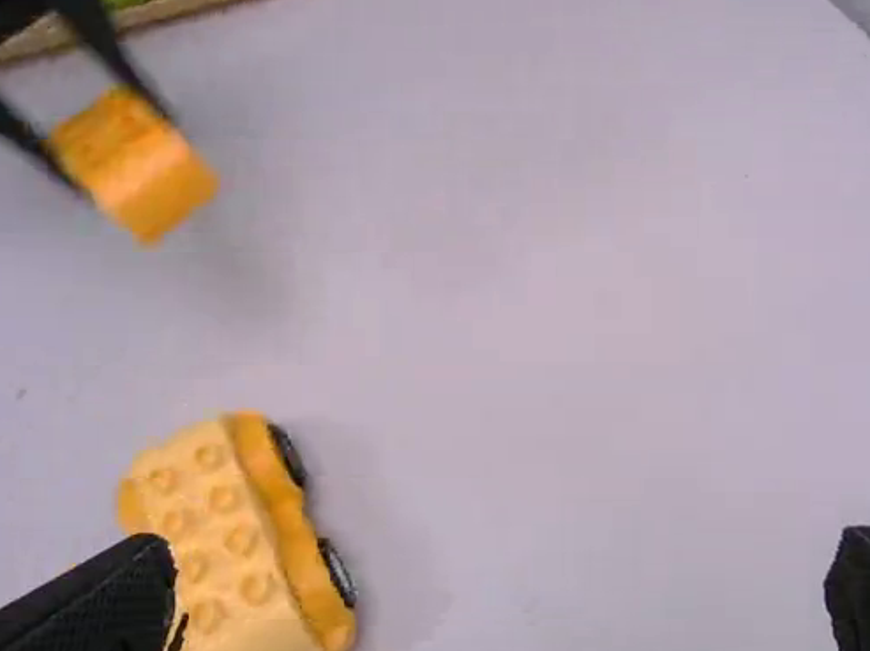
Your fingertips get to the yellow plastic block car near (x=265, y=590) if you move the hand 73 mm to the left, 93 mm down and 81 mm forward.
